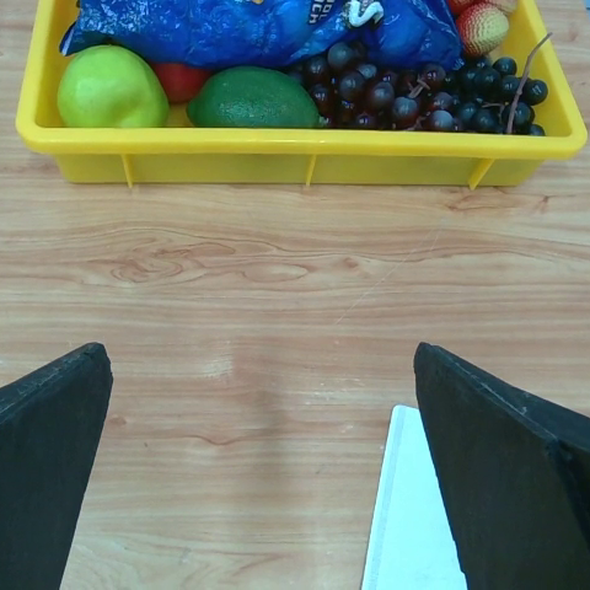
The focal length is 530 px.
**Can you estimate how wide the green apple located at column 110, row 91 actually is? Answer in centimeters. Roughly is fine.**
Probably around 6 centimeters.

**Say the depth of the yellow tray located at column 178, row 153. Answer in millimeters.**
It's about 329 millimeters away.

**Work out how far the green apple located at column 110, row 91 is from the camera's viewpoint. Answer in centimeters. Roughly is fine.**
32 centimeters or so.

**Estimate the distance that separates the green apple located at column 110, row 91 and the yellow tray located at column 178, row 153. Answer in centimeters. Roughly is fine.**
Roughly 6 centimeters in a straight line.

